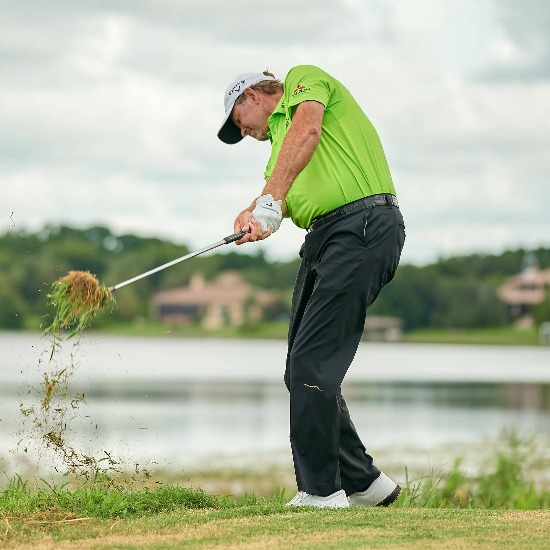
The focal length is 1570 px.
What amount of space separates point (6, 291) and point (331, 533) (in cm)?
7044

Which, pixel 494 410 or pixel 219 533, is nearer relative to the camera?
pixel 219 533

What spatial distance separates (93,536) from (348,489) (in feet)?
6.33

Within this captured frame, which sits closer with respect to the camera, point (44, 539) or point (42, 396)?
point (44, 539)

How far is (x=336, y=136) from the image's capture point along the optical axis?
7305mm

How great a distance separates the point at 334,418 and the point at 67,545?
1757 millimetres

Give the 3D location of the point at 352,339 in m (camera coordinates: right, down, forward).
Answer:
(0.35, 0.29, 7.16)

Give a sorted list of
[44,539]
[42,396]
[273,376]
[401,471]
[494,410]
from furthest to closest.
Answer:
1. [273,376]
2. [494,410]
3. [401,471]
4. [42,396]
5. [44,539]

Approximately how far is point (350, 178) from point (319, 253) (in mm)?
391

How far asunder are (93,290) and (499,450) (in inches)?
527

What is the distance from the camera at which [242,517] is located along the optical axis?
643 centimetres

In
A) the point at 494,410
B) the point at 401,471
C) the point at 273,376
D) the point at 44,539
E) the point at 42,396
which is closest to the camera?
the point at 44,539

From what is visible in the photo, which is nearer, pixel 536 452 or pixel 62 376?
pixel 62 376

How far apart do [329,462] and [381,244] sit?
3.30 feet

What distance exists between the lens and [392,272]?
7.37 meters

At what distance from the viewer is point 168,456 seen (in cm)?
2034

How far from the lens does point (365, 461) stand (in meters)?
7.56

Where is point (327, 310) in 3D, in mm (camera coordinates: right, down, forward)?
(234, 157, 6961)

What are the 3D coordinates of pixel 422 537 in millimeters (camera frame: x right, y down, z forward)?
(524, 936, 5590)

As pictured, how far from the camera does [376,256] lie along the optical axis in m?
7.05

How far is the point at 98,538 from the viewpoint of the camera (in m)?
5.75

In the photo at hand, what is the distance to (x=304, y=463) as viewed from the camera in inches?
275

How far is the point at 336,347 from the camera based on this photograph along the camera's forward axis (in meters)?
7.01
